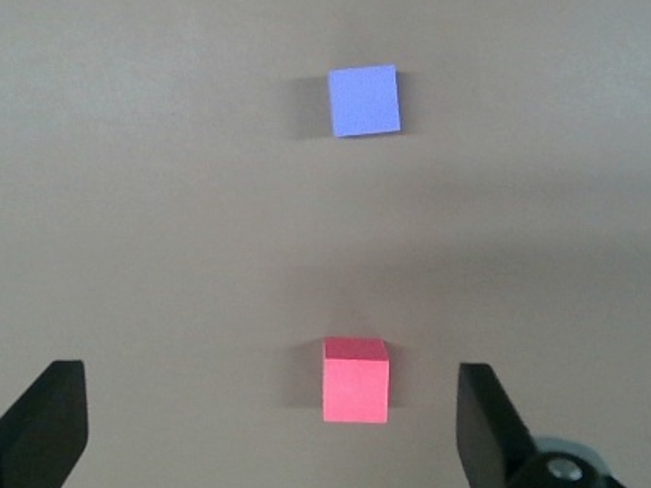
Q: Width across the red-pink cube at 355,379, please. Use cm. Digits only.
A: 6.4
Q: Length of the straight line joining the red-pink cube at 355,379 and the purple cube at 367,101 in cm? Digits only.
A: 26.4
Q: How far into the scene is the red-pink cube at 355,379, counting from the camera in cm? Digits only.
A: 59.9
